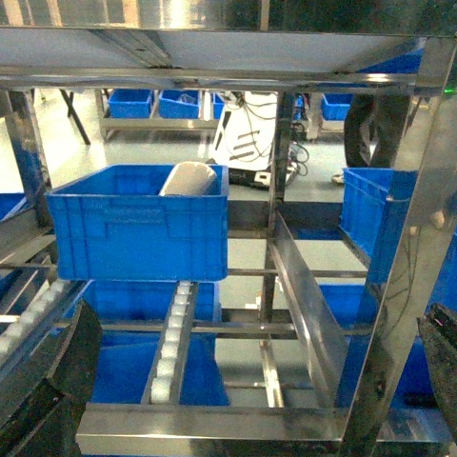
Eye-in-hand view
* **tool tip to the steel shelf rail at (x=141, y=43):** 27.8 centimeters
